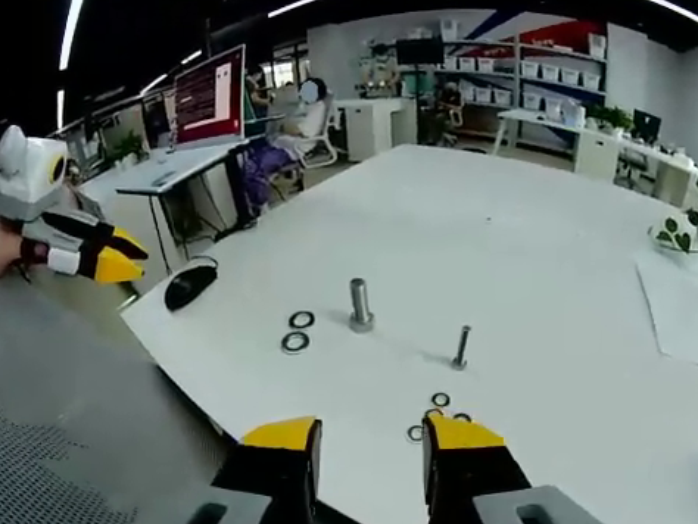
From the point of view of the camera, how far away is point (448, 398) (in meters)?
0.28

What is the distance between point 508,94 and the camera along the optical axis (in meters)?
4.14

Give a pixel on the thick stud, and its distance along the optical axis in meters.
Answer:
[361,306], 0.368 meters

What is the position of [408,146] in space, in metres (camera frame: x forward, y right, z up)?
(1.222, 0.244, 0.484)

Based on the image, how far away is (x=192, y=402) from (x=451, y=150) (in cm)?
116.7

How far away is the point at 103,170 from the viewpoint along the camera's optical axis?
8.866 feet

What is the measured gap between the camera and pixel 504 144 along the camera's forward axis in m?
4.46

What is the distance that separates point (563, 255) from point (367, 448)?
0.47m

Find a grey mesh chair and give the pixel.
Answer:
(59, 477)

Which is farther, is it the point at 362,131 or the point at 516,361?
the point at 362,131

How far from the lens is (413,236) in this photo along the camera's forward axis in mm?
569

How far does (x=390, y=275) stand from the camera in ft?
1.55

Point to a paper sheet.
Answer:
(692, 312)

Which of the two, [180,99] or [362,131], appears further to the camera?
[362,131]

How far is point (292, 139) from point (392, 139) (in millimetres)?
2059

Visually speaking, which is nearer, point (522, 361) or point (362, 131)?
point (522, 361)

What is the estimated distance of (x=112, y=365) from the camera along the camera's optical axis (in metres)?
0.37

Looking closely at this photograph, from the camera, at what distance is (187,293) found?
0.47m

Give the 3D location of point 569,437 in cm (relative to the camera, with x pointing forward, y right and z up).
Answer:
(21.2, 21.6, -17.0)

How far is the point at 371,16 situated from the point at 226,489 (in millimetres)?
6456
